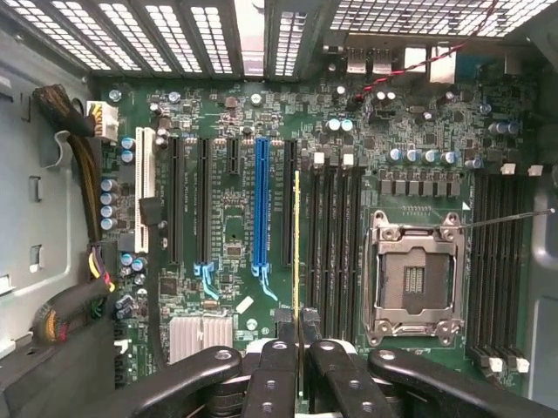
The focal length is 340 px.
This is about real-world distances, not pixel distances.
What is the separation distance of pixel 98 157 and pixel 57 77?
55 millimetres

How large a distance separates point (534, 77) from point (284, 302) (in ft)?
0.83

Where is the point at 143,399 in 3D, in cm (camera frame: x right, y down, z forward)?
(-3.1, 4.3, 7.8)

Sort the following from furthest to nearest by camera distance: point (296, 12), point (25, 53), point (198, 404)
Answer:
point (25, 53) → point (296, 12) → point (198, 404)

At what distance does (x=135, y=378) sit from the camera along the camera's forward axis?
254 mm

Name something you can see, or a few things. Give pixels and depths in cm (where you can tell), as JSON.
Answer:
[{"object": "ram", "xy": [297, 245]}, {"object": "open processor socket", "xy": [412, 278], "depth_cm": 25.6}, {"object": "motherboard", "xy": [227, 217], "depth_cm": 25.1}]

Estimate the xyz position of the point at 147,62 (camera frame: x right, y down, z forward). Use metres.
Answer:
(-0.082, -0.095, 0.215)

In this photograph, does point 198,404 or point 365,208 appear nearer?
point 198,404

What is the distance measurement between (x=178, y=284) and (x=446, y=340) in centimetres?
20.9

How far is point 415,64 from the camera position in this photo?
0.730ft

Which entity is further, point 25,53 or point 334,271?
point 334,271

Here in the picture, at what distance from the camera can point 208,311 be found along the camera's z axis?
0.832 feet

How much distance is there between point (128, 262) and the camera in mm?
241

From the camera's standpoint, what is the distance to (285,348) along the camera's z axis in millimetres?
109

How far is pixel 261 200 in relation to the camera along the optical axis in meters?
0.24

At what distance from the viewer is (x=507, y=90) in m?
0.26

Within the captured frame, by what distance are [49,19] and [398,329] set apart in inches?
11.21

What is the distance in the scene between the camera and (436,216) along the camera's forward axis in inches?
10.10
